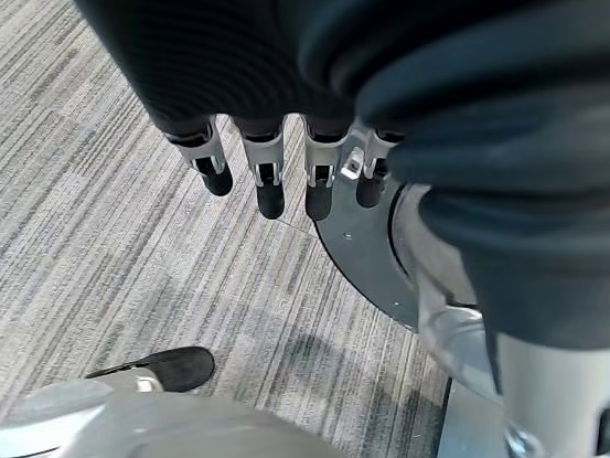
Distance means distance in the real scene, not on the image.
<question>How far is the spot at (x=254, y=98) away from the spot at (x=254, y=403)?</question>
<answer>The vector from the spot at (x=254, y=98) to the spot at (x=254, y=403) has a length of 20.5 inches.</answer>
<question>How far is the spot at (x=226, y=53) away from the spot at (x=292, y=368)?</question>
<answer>The vector from the spot at (x=226, y=53) to the spot at (x=292, y=368) has a length of 21.1 inches.</answer>
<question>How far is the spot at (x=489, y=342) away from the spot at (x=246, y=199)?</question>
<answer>The vector from the spot at (x=489, y=342) to the spot at (x=246, y=199) has a length of 22.2 inches.</answer>
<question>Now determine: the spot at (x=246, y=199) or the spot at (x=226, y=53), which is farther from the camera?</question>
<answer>Of the spot at (x=246, y=199) and the spot at (x=226, y=53), the more remote from the camera is the spot at (x=246, y=199).</answer>
